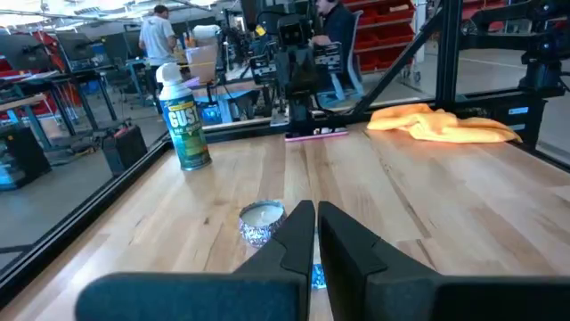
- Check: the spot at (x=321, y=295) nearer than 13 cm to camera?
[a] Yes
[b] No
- [b] No
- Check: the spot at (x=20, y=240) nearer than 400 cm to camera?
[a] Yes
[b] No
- [a] Yes
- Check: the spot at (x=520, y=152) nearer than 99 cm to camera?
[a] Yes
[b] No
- [a] Yes
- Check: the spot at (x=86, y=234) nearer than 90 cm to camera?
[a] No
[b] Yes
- [b] Yes
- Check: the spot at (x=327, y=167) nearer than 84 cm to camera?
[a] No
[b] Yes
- [b] Yes
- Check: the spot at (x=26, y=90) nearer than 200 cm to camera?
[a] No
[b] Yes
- [a] No
